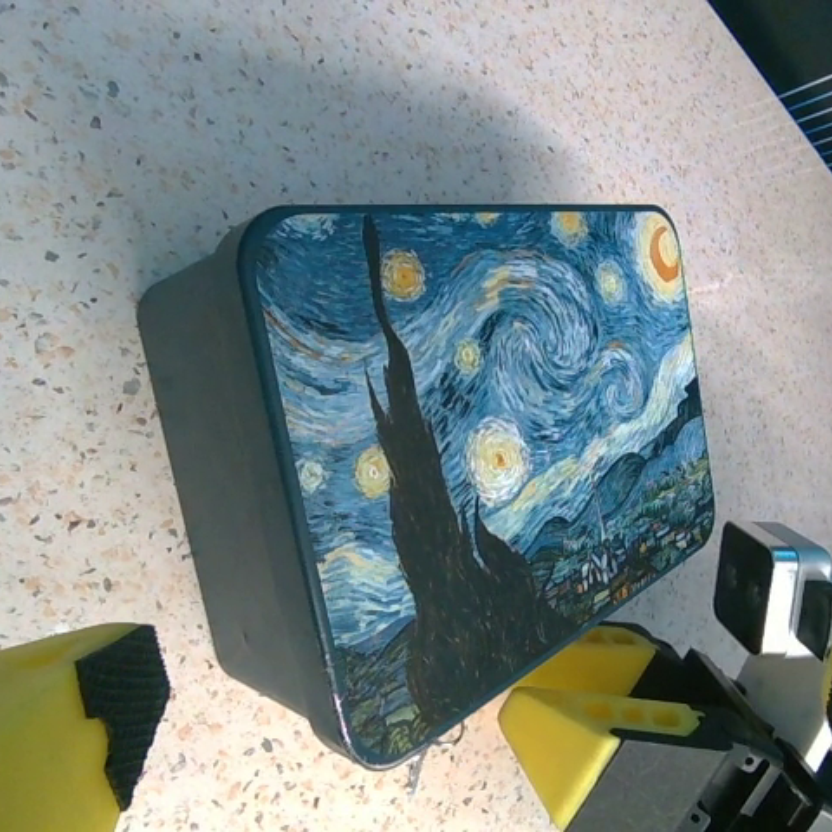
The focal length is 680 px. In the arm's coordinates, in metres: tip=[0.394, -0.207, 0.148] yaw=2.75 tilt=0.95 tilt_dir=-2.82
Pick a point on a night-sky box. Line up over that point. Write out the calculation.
Night-sky box: at (481, 451)
Where the gripper would land: (142, 568)
Offset right in the image ≈ 0.056 m
Offset up in the image ≈ 0.032 m
Image right, in the arm's axes = (cos(yaw), sin(yaw)) = (cos(2.75), sin(2.75)) = (-0.924, 0.382)
Image up, in the arm's axes = (-sin(yaw), cos(yaw)) = (-0.382, -0.924)
Move = offset right × image right + offset up × image up = 0.056 × (-0.924, 0.382) + 0.032 × (-0.382, -0.924) = (-0.064, -0.008) m
New position = tip + move = (0.394, -0.207) + (-0.064, -0.008) = (0.330, -0.215) m
Distance to move = √((-0.064)² + (-0.008)²) = 0.064 m
Lined up already (within 0.02 m)? 0.064 ≥ 0.02, so no
